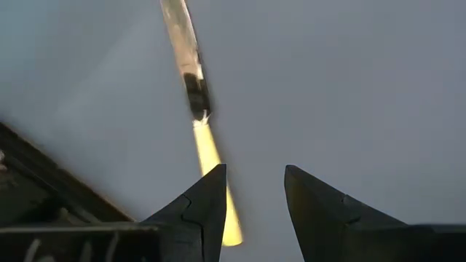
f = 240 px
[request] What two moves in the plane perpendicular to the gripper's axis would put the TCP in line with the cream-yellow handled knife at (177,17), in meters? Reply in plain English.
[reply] To center the cream-yellow handled knife at (177,17) on the tool axis, the gripper moves 0.049 m to the left and 0.074 m up.
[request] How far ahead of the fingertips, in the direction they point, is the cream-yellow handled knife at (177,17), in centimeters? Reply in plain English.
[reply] The cream-yellow handled knife at (177,17) lies ahead of the gripper tips, along the gripper axis, by 7.6 cm.
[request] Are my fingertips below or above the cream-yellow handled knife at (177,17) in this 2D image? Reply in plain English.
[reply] The fingertips appear below the cream-yellow handled knife at (177,17) in the 2D image.
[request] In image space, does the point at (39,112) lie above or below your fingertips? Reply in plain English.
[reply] In the frame, the point at (39,112) is above the fingertips.
